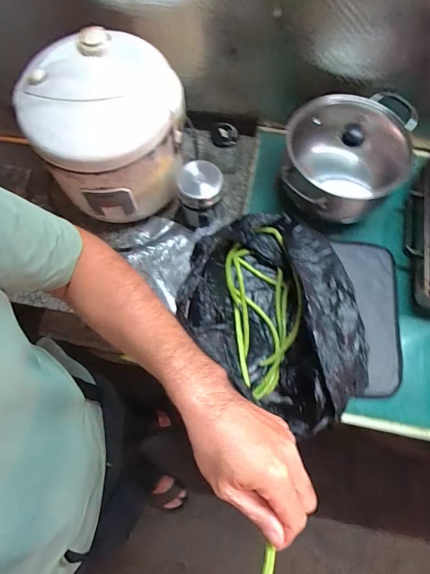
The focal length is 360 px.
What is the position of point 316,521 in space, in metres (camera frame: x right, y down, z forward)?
(0.364, 0.840, 1.306)

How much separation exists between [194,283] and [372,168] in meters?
0.481

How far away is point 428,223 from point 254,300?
0.356 meters

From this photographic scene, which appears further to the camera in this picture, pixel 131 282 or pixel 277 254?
pixel 277 254

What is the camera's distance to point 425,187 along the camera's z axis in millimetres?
690

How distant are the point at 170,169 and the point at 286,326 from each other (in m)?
0.359

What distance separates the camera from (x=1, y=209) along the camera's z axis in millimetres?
318

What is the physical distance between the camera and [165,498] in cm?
130.1

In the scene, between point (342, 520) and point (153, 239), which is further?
point (342, 520)

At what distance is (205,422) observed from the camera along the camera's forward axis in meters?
0.308

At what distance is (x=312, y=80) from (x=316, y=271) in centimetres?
41.6

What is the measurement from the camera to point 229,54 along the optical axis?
748mm

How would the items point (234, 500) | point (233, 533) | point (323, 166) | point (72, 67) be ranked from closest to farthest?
point (234, 500)
point (72, 67)
point (323, 166)
point (233, 533)

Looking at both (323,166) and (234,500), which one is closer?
(234,500)

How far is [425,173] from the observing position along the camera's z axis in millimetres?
703

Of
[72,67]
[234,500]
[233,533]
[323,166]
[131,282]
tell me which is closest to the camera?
[234,500]

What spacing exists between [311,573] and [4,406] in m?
1.522

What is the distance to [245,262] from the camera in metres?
0.704

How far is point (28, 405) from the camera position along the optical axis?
0.313 metres

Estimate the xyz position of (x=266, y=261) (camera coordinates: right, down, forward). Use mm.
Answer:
(99, -48, 700)

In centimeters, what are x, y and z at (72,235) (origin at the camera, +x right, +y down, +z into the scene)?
(-15.7, -5.6, 39.8)

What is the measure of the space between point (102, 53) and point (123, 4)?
0.139 meters

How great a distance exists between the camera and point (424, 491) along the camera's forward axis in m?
1.293
